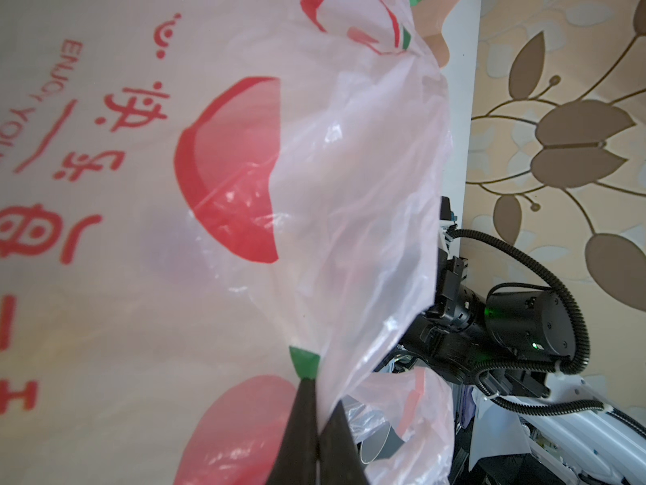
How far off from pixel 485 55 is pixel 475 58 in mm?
96

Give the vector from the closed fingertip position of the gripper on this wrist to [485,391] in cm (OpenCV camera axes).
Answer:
(20.7, 12.3, 25.1)

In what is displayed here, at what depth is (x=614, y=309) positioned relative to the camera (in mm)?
537

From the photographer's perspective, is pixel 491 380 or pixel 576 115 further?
pixel 576 115

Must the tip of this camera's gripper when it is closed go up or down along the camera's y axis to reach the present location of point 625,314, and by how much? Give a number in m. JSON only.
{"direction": "down", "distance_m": 0.075}

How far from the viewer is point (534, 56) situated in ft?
1.88

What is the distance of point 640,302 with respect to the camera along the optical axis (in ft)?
1.67

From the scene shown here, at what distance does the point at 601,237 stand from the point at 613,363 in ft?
0.78

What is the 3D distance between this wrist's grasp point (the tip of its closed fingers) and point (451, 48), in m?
0.60

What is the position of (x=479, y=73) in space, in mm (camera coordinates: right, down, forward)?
(364, -367, 647)

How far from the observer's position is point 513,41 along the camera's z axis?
0.59m

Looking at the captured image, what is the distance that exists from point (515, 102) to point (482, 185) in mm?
173

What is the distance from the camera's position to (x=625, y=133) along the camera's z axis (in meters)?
0.49

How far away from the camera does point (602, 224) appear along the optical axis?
532 mm

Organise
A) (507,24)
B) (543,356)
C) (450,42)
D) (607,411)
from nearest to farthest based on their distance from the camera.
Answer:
1. (543,356)
2. (607,411)
3. (450,42)
4. (507,24)

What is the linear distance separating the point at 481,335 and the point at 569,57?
1.815 feet

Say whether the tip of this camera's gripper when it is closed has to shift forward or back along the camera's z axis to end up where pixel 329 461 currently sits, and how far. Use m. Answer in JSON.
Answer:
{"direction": "back", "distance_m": 0.030}

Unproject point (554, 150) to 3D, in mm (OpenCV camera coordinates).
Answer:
(472, -175, 567)

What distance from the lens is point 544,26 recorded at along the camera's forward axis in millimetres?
555

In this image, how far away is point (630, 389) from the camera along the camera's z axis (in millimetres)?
536

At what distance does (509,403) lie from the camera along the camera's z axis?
1.120ft

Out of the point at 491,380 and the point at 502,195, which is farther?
the point at 502,195

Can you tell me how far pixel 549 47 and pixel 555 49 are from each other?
1.3cm

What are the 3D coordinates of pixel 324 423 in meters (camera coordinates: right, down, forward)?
(0.000, 0.047, 0.075)

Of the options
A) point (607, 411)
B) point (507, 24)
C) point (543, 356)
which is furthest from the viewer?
point (507, 24)

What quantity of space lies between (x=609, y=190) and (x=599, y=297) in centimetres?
19.7

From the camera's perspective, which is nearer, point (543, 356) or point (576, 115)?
point (543, 356)
